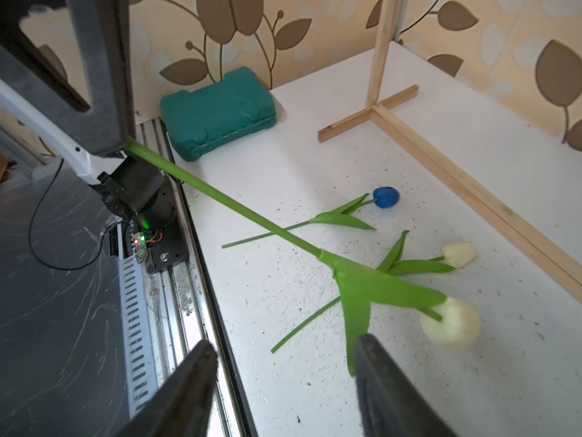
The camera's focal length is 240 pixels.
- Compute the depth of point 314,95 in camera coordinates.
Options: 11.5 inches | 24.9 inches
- 24.9 inches
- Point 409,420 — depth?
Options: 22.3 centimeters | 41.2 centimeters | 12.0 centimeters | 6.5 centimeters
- 6.5 centimeters
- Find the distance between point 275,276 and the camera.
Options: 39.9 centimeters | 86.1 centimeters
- 39.9 centimeters
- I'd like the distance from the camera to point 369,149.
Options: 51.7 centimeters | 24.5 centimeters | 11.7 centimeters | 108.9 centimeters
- 51.7 centimeters
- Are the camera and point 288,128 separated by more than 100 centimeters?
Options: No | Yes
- No
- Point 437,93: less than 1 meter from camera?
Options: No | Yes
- Yes
